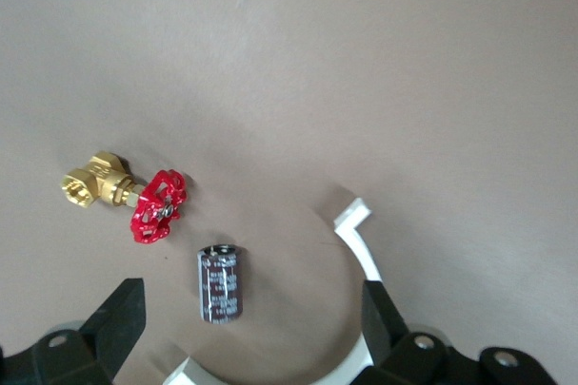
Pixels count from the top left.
Is the red handle at pixel [147, 222] sitting left or right of the fingertips? Use a full sentence.
Answer:
Relative to the gripper, the red handle at pixel [147, 222] is on the left.
How far does the red handle at pixel [147, 222] lie from the point of view of this shot? [inches] Use a full sentence.
Answer:
Looking through the camera, the red handle at pixel [147, 222] is about 8.9 inches away.
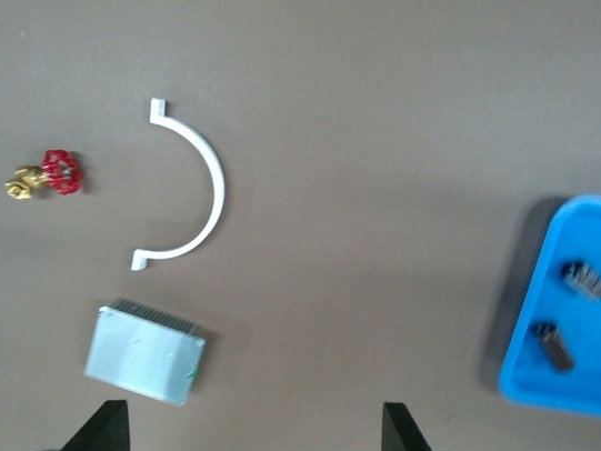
Is the ribbed metal block sitting left or right of the fingertips? Use a full sentence.
Answer:
Relative to the gripper, the ribbed metal block is on the left.
How far does the ribbed metal block lie from the point of view of this shot? [inches] Use a full sentence.
Answer:
Looking through the camera, the ribbed metal block is about 20.7 inches away.
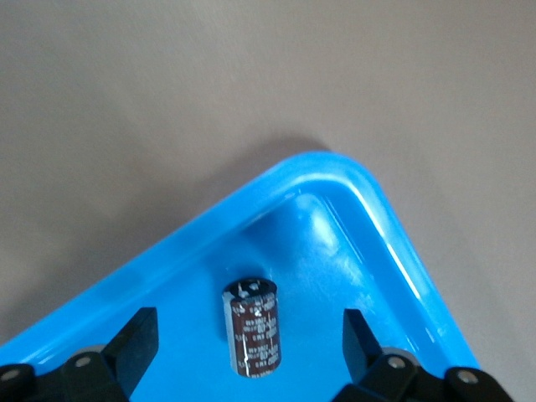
How far does the capacitor lie from the point of view of this shot? [inches] Use a full sentence.
Answer:
Looking through the camera, the capacitor is about 6.7 inches away.
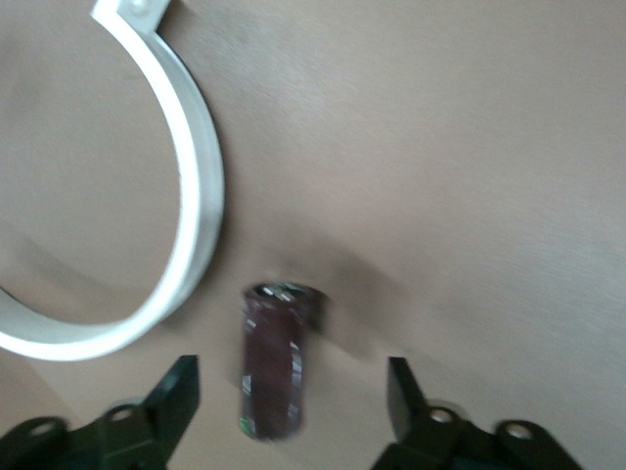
How far does the dark maroon capacitor lie from the point of view of this shot? [inches] Use a full sentence.
Answer:
Looking through the camera, the dark maroon capacitor is about 6.2 inches away.
